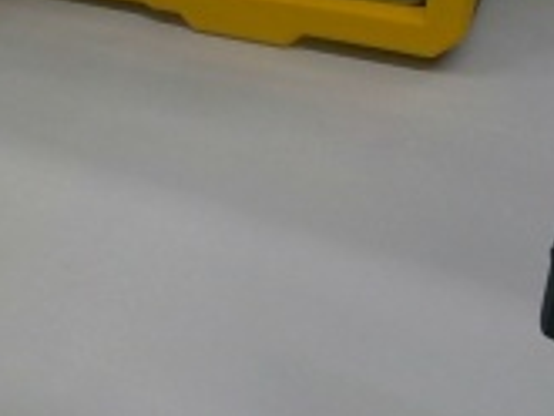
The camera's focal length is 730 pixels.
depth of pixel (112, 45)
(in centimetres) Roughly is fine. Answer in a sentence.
Pixel (112, 45) sits 35 centimetres from the camera.
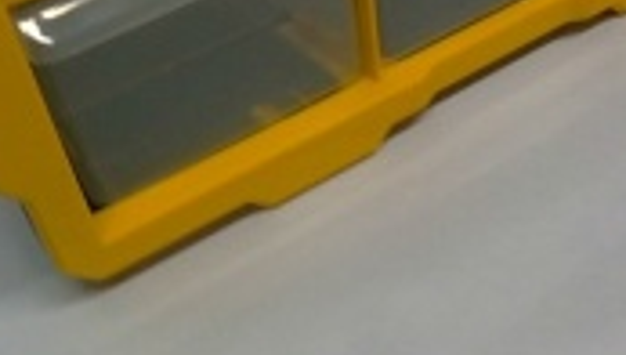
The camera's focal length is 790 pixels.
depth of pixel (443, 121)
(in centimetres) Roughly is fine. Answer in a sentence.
Pixel (443, 121) sits 32 centimetres from the camera.
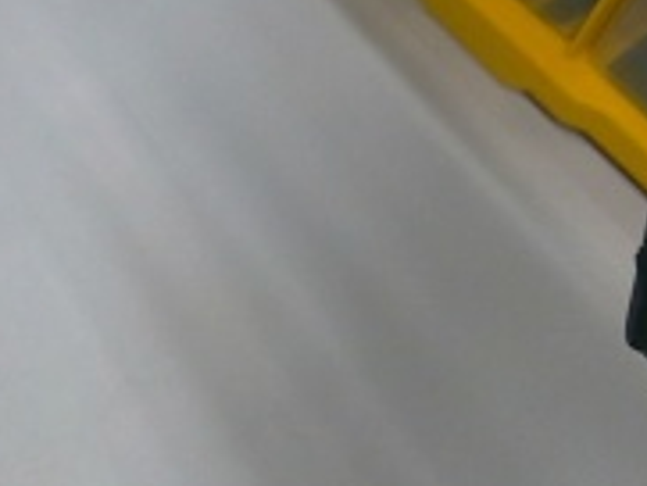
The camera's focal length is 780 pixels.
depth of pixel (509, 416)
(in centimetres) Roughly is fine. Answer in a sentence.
Pixel (509, 416) sits 25 centimetres from the camera.
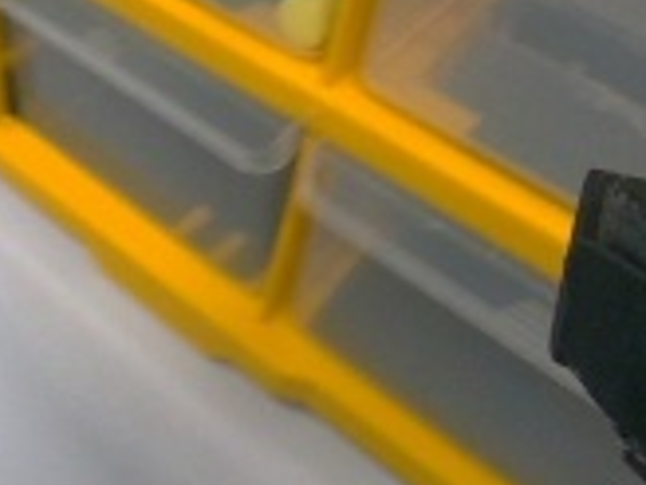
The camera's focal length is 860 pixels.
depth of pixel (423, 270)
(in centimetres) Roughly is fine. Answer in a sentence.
Pixel (423, 270) sits 19 centimetres from the camera.
